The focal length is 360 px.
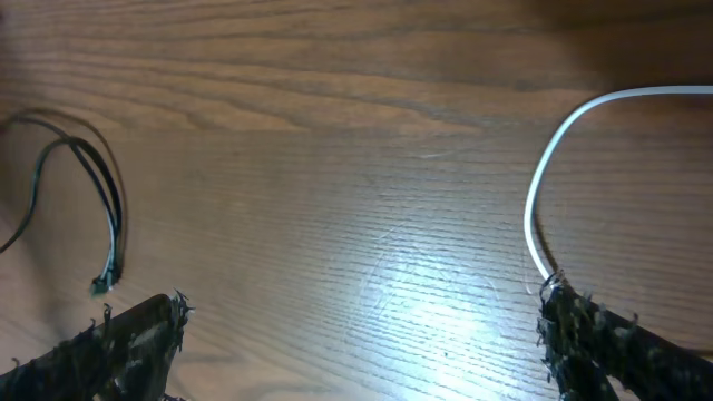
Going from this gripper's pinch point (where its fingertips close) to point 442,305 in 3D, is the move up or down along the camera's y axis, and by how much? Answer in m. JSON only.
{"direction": "down", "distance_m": 0.026}

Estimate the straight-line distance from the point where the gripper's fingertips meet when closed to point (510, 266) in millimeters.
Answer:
123

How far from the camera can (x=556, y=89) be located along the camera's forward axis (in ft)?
0.54

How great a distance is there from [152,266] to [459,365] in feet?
0.87

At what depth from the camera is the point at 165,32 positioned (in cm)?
26.3

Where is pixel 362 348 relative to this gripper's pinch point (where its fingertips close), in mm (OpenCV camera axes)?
(6, 63, 140)

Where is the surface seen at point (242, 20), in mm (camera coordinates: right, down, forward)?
(-72, -115, 232)

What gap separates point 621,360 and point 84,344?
102 mm

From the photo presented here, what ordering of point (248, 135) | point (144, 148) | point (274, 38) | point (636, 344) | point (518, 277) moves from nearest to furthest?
point (636, 344)
point (518, 277)
point (274, 38)
point (248, 135)
point (144, 148)

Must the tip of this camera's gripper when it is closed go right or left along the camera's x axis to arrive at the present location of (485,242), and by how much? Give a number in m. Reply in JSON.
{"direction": "right", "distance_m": 0.070}

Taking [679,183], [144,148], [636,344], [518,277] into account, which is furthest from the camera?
[144,148]

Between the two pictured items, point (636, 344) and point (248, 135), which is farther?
point (248, 135)

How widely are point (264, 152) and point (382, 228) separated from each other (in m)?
0.10

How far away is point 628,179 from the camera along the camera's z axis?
15.9 cm

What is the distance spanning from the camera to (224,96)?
249 mm

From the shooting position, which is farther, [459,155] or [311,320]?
[311,320]

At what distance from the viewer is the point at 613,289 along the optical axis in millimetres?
168

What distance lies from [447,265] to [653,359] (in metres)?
0.14

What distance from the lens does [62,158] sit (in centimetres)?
34.9

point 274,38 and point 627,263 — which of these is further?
point 274,38

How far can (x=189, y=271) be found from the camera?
296 millimetres

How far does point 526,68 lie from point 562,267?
9.8 cm

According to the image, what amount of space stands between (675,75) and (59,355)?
8.54 inches

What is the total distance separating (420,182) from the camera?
20.0cm

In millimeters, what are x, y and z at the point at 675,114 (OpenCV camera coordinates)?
(133, -35, 148)

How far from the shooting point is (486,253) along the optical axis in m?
0.19

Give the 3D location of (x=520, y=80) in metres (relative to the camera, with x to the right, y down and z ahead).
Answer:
(0.079, -0.056, 0.170)
